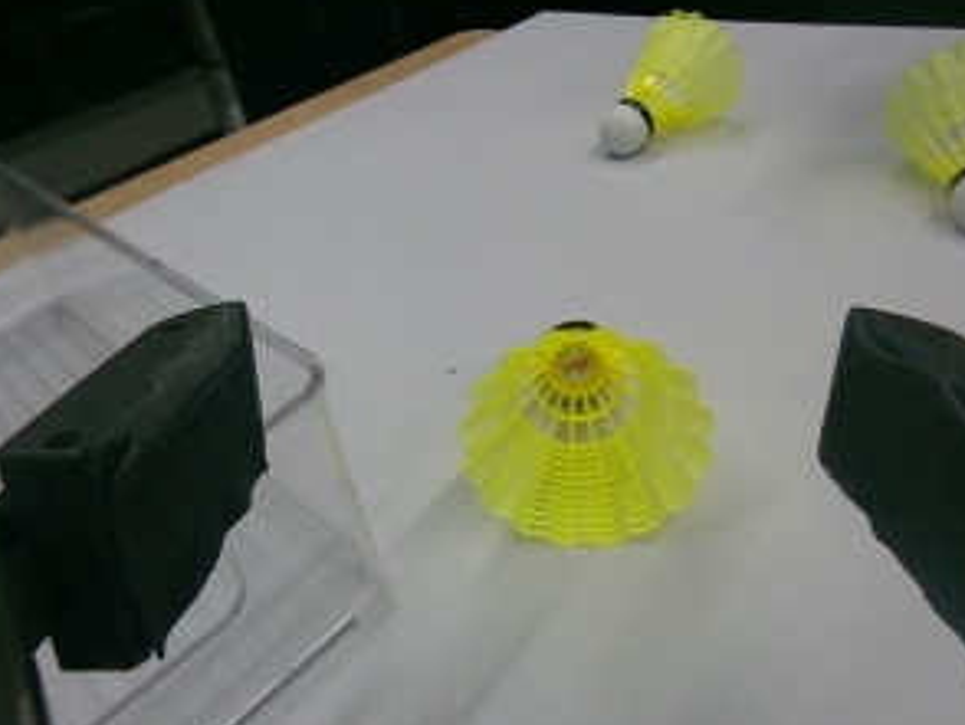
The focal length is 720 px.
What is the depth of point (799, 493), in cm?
21.2
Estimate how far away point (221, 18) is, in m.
1.72
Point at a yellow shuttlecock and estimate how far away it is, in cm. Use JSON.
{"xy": [589, 421], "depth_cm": 21.3}
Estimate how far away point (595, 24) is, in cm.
64.6
